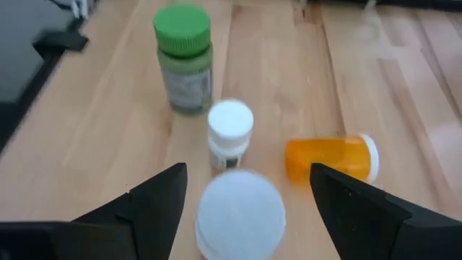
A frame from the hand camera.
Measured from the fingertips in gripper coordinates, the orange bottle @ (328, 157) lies 7.3 centimetres to the right, 3.5 centimetres down and 8.2 centimetres forward.
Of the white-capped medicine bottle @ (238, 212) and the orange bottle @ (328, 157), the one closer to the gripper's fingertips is the white-capped medicine bottle.
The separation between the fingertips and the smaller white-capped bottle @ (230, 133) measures 6.0 centimetres.
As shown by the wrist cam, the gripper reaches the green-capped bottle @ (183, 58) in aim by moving up.
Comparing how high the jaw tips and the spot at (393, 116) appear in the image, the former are lower.
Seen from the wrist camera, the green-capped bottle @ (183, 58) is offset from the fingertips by 4.8 centimetres to the left.
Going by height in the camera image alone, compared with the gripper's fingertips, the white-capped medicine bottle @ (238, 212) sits lower.
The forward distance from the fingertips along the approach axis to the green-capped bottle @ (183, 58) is 10.0 centimetres.
